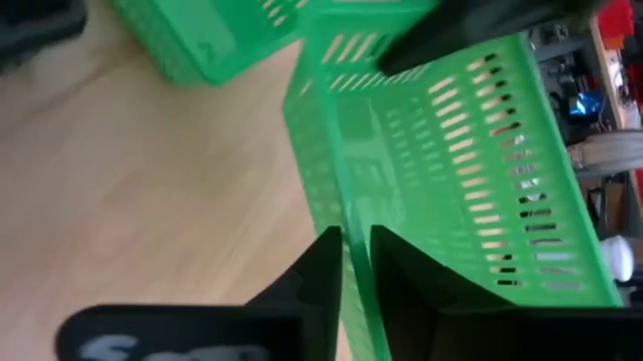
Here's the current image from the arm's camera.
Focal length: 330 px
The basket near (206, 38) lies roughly seventeen centimetres from the fingertips.
